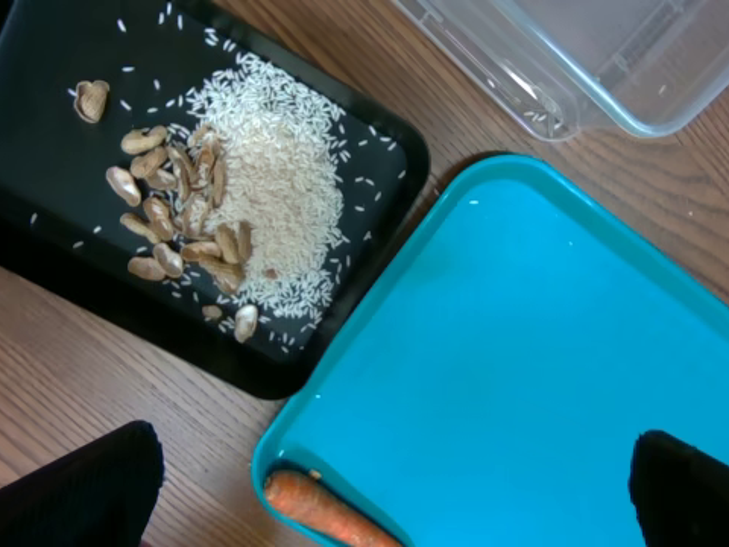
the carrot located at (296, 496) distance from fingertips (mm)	270
